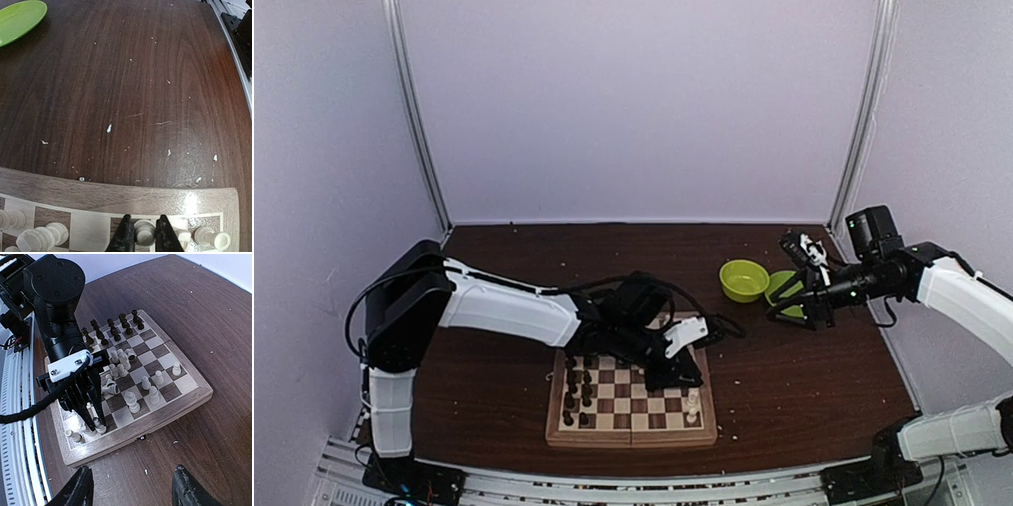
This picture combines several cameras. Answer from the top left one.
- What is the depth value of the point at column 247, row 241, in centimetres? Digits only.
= 13.0
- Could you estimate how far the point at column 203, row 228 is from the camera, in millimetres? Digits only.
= 113
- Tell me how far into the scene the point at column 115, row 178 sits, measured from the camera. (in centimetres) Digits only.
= 15.8
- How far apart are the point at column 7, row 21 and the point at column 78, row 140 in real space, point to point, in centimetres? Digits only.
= 29.9
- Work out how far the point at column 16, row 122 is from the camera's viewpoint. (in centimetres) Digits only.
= 17.5
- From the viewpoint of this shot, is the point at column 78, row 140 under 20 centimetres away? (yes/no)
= Yes
